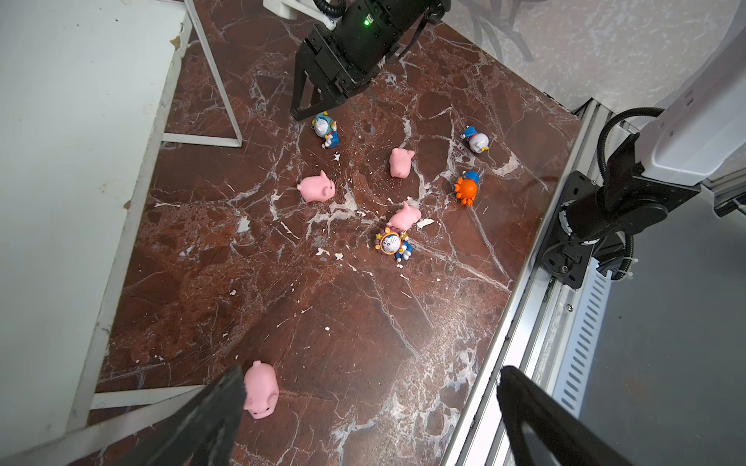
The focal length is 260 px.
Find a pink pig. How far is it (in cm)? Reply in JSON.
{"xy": [317, 188], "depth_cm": 33.8}
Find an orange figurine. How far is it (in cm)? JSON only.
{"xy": [464, 186], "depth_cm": 38.8}
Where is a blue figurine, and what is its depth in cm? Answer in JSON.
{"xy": [325, 125], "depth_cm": 38.3}
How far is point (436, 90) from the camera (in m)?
0.478
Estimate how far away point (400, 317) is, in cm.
32.8
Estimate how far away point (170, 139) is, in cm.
34.6
